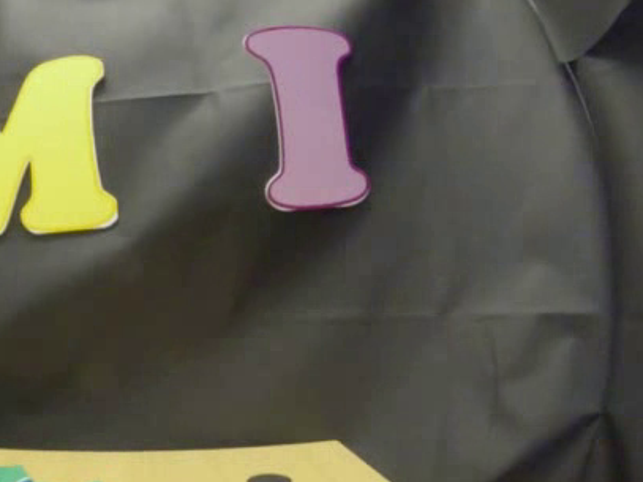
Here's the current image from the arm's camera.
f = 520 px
(1) is the camera less than 40 cm away from pixel (457, 271)
Solution: no
(2) From the camera, how far is pixel (296, 141)? Reply in plain English.
Solution: By my estimate, pixel (296, 141) is 70.6 cm from the camera.
(3) Can you tell how far pixel (70, 446) is from the camera? Reply in plain English.
Solution: Relative to the camera, pixel (70, 446) sits at a depth of 62.9 cm.
(4) what is distance of pixel (223, 204) to the camera
Reply in plain English.
Solution: From the viewpoint of this photo, pixel (223, 204) is 69.1 cm away.
(5) So how far away from us is pixel (57, 253) in this picture? Reply in plain English.
Solution: Pixel (57, 253) lies at roughly 64.2 cm from the camera.
